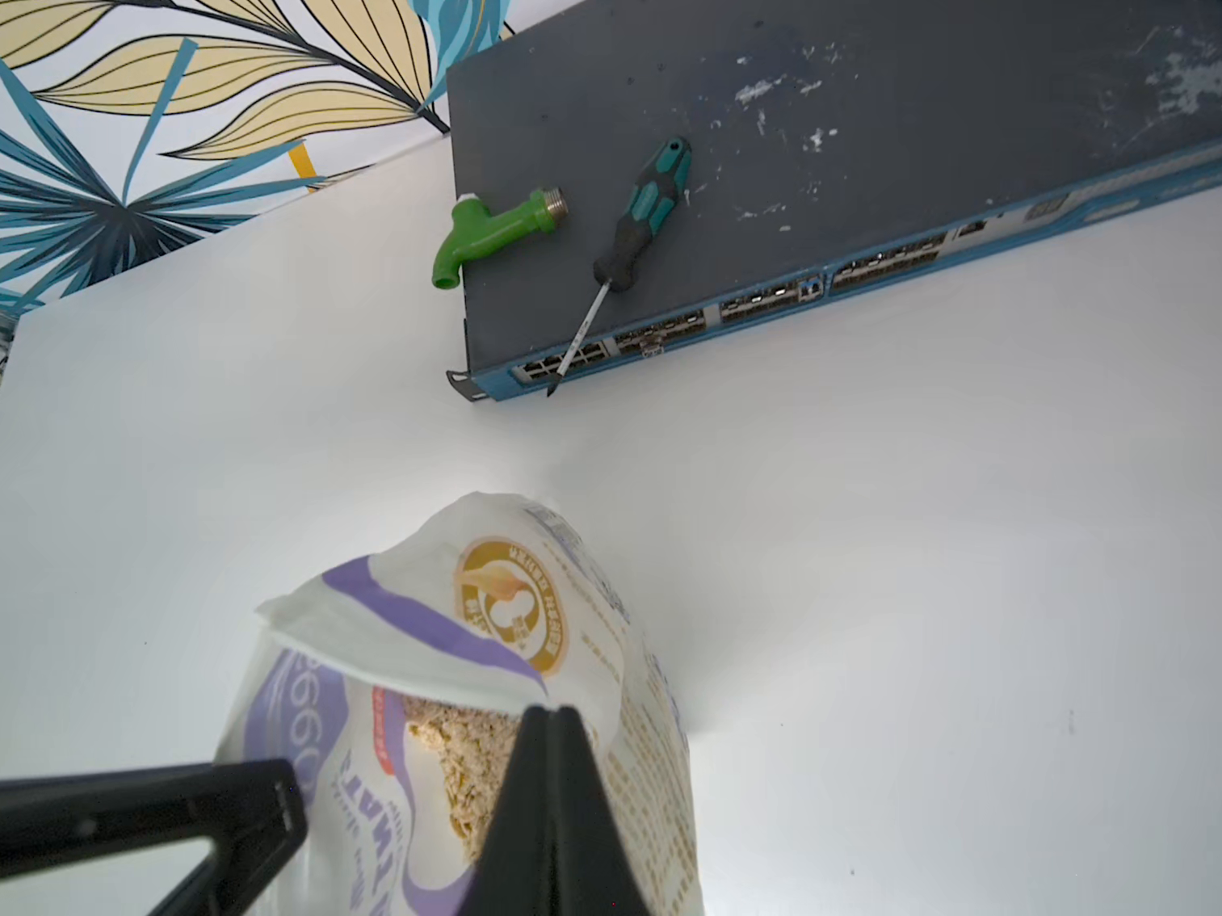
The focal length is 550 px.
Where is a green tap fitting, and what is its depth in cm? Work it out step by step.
Position in the image: (482, 231)
Edges: (436, 255), (553, 188)
Size in the image = √((553 - 436)² + (255 - 188)²) = 135 px
Real size ≈ 9.3 cm
Distance = focal length · real size / size in the image = 550 · 9.3 / 135 = 37.9 cm
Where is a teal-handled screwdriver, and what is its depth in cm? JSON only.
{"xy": [665, 174], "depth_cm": 33.4}
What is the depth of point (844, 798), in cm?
27.0
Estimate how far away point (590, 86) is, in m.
0.42
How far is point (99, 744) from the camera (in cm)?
44.1
